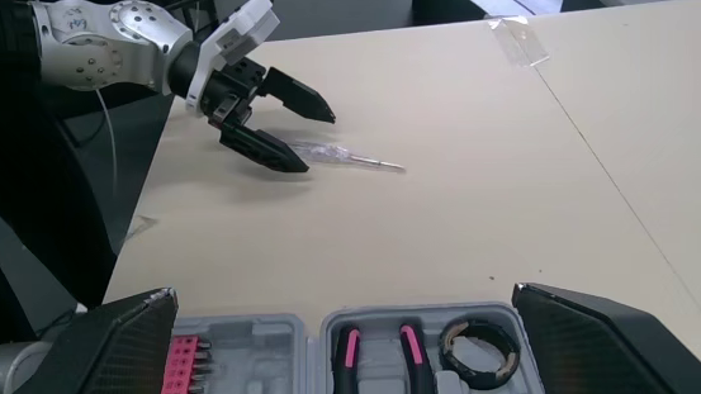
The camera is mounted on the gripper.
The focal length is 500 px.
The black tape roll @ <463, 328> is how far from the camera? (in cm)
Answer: around 30.1 centimeters
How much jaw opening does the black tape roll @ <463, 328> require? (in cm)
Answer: around 4.5 centimeters
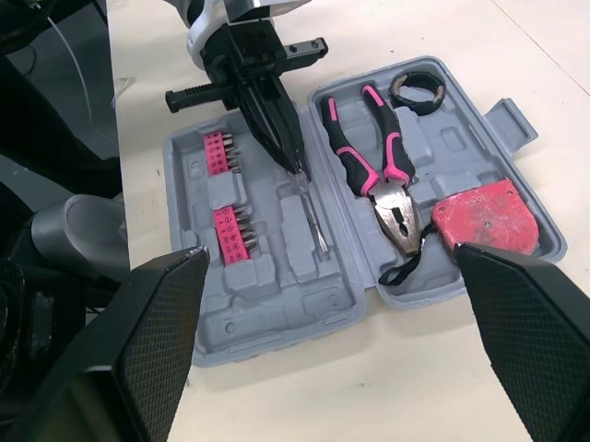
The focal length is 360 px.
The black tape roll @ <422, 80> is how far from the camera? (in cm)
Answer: around 31.2 centimeters
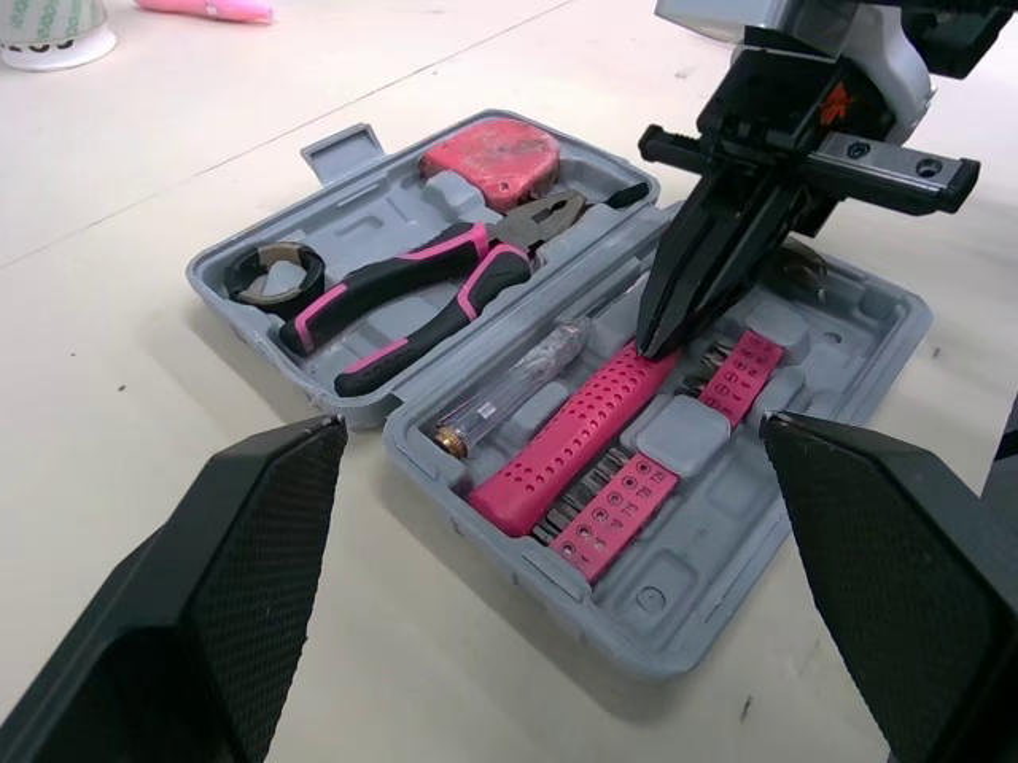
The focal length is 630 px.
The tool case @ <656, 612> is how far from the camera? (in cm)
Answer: around 17.7 centimeters
